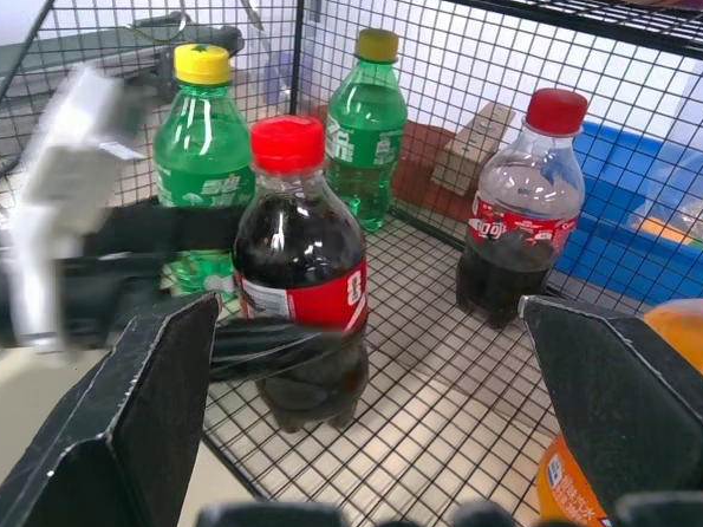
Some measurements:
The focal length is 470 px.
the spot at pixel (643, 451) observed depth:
2.7 inches
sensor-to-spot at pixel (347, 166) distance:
14.7 inches
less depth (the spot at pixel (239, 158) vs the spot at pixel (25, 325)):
the spot at pixel (25, 325)
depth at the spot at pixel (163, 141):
10.4 inches
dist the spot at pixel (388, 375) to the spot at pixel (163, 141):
7.6 inches
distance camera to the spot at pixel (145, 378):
2.5 inches
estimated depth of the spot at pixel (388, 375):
11.6 inches
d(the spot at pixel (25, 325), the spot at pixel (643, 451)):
7.0 inches
